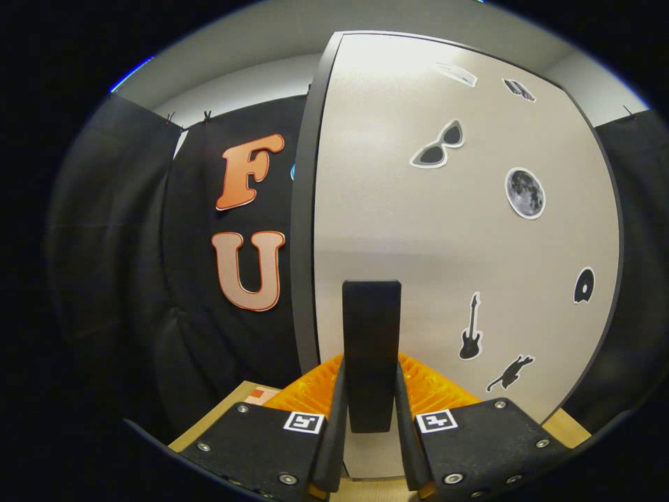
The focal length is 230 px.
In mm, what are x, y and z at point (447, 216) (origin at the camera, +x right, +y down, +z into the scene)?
(76, -28, 140)

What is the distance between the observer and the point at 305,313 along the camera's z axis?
0.154m

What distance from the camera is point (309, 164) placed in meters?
0.152

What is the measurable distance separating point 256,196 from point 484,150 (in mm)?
790

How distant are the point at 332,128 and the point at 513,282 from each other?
19.2 centimetres

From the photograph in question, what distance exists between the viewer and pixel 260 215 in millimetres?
785

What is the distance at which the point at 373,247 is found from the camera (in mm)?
147

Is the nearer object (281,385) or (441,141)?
(441,141)

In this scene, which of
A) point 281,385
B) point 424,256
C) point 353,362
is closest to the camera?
point 353,362

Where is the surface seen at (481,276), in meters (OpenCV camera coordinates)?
(0.103, 0.020, 0.137)

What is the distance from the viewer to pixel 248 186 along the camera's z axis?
0.807 m

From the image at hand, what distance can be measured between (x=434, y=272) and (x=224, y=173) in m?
0.965

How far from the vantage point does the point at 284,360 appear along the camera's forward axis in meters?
0.747

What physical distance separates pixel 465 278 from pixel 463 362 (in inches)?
3.16

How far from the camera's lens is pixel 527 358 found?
12.9 centimetres

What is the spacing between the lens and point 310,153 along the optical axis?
0.152 m

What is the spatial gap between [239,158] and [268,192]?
262 millimetres

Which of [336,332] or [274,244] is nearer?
[336,332]

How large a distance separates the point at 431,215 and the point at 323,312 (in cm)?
10.5

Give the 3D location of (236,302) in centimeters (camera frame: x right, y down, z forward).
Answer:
(-37.2, 21.5, 78.3)

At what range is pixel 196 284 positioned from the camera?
0.814 m

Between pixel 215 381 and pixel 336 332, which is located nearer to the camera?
pixel 336 332

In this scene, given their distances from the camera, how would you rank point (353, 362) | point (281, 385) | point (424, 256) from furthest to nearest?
point (281, 385) > point (424, 256) > point (353, 362)
